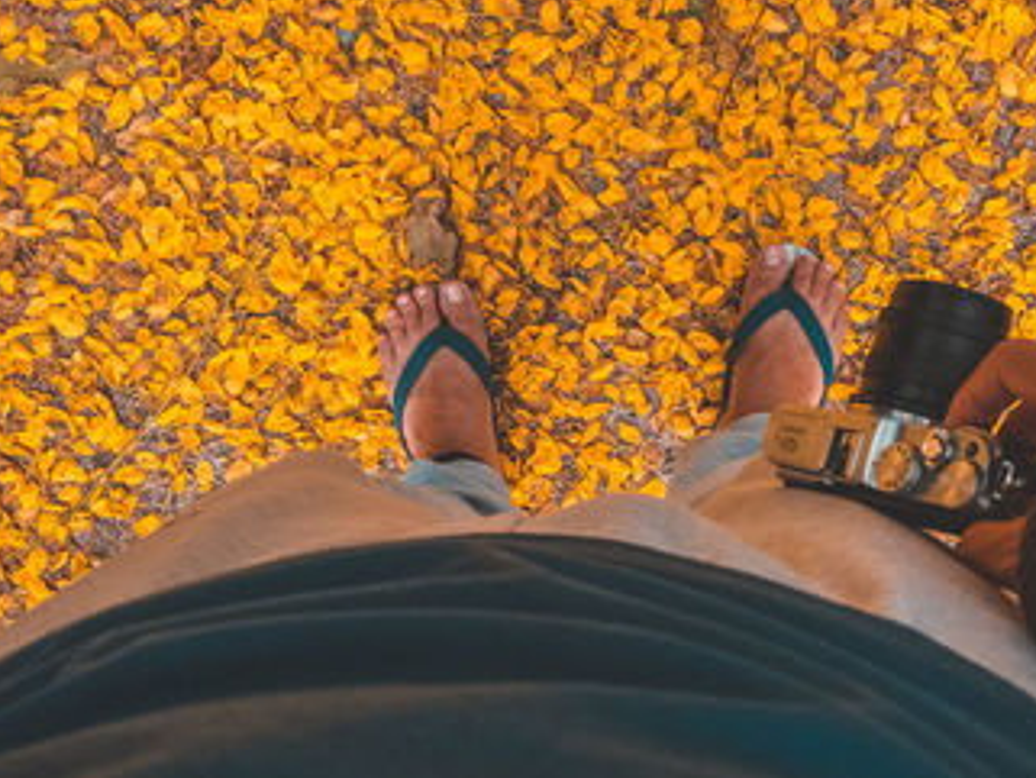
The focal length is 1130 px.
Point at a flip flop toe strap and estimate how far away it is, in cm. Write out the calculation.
Location: (427, 356)
Endpoints: (395, 405), (466, 337)
Apparent size = sqrt((466 - 395)^2 + (405 - 337)^2) = 98 px
Physical size: about 9.5 cm
Depth = focal length * physical size / apparent size = 1130 * 9.5 / 98 = 109.5 cm
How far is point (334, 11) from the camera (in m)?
1.097
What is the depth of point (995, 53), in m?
1.090
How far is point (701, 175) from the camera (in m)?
1.110
